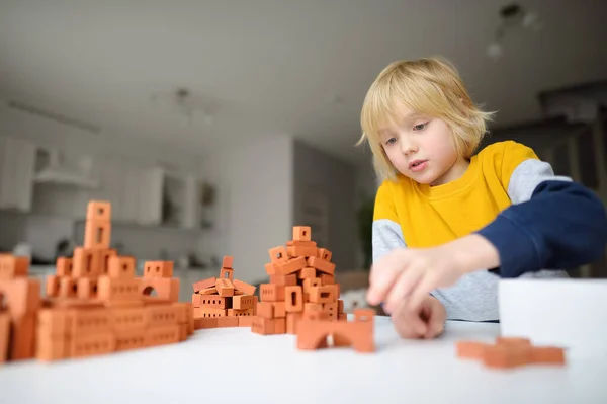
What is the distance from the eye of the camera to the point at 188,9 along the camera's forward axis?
8.05ft

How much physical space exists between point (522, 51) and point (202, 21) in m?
2.34

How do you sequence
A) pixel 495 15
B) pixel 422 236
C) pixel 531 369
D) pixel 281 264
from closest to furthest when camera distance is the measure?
pixel 531 369, pixel 281 264, pixel 422 236, pixel 495 15

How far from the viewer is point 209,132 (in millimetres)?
4633

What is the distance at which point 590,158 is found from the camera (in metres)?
3.49

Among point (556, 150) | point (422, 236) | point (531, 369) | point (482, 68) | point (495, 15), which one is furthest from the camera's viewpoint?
point (556, 150)

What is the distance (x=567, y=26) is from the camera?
274cm

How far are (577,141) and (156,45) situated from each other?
3.66 meters

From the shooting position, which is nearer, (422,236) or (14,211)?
(422,236)

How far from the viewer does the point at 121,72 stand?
324 cm

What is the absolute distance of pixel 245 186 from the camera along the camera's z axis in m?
5.28

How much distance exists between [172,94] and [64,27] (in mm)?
1113

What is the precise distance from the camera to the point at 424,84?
78 cm

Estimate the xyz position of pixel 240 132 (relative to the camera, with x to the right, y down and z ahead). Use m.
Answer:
(-0.74, -0.82, 4.71)

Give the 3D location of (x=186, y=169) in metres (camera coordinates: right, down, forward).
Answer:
(-1.60, -0.44, 5.48)

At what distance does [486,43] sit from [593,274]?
221 cm

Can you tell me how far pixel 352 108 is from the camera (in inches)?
160

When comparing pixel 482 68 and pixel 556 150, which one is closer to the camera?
pixel 482 68

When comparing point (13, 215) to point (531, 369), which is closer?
point (531, 369)

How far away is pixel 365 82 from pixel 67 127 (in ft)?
10.0

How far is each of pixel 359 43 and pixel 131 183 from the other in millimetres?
2893

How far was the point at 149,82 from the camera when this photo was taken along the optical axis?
135 inches

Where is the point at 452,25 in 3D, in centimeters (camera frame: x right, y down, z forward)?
(101, -119, 270)
